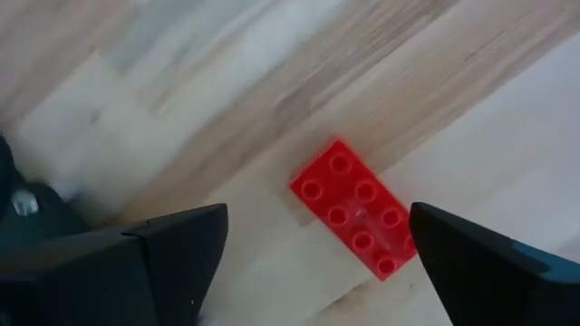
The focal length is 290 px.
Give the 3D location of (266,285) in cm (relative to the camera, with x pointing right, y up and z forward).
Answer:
(-1.4, -6.6, 16.2)

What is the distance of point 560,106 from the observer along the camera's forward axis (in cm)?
14.2

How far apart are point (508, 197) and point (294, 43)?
0.134 m

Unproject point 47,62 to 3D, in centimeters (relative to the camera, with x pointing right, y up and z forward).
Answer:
(-11.8, 5.0, 14.0)

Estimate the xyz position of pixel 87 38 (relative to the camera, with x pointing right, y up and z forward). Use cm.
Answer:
(-9.7, 6.0, 13.7)

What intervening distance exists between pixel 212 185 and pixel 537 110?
6.53 inches

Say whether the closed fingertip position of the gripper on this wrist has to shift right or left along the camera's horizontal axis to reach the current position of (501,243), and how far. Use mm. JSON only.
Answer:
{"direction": "right", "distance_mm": 41}

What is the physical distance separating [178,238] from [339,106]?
3.82 inches

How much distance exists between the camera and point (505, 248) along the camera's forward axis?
0.069m

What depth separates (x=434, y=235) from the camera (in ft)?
0.295

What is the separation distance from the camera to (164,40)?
0.137m

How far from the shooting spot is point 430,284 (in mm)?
161

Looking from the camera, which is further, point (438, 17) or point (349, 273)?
point (349, 273)

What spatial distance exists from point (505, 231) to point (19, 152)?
0.840 ft

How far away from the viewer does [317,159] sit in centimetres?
12.9

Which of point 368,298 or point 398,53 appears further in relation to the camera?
point 368,298

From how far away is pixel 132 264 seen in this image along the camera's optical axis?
6.2 centimetres

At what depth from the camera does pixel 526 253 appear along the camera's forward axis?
0.067 m

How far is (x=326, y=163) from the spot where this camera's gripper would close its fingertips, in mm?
28

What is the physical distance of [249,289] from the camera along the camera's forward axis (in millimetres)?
162

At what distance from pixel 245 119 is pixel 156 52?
0.052 m

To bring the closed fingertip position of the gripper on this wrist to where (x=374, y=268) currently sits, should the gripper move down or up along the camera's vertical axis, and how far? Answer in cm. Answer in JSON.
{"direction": "down", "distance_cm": 3.0}

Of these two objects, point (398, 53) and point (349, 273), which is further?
point (349, 273)

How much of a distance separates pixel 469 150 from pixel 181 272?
0.467 ft

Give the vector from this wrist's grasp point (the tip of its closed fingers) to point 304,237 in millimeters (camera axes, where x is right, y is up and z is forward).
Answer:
(-4, -19, 47)
